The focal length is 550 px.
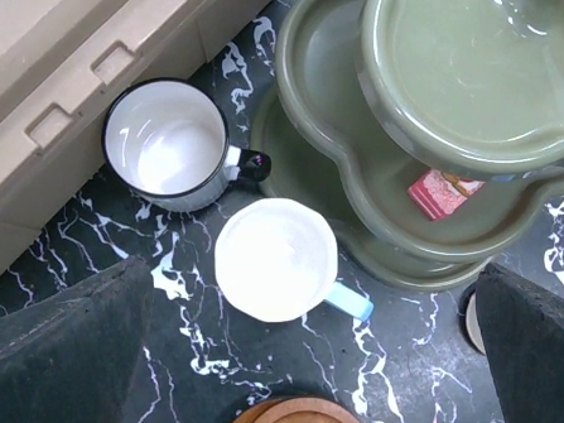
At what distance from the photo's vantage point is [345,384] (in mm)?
467

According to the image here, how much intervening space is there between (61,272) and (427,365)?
0.323m

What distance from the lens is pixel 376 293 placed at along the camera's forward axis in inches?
18.82

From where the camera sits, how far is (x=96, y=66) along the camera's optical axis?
1.009ft

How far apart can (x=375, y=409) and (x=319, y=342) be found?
74 millimetres

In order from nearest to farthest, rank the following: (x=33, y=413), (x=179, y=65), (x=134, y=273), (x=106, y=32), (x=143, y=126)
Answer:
(x=33, y=413) < (x=134, y=273) < (x=106, y=32) < (x=143, y=126) < (x=179, y=65)

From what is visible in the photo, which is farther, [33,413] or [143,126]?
[143,126]

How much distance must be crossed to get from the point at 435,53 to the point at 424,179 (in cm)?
9.4

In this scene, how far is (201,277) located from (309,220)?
14.8 cm

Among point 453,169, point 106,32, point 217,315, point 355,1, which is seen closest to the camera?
point 453,169

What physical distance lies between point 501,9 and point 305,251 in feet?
0.630

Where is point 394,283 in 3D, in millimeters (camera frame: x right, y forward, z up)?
(98, 468, -62)

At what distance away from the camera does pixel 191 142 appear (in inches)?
15.88

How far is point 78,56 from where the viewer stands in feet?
0.989

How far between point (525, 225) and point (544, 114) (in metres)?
0.117

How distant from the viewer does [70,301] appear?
0.111 m

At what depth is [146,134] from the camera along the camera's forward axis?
0.405 m

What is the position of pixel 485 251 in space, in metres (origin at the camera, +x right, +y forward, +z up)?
(0.129, 0.337, -0.026)

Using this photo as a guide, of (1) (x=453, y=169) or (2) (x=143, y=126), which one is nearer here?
(1) (x=453, y=169)

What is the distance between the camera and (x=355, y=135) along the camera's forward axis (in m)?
0.347

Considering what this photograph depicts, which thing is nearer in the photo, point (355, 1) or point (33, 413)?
point (33, 413)

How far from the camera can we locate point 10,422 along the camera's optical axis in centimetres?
8.5

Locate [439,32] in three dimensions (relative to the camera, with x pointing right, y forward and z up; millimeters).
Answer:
(74, 247, 83)
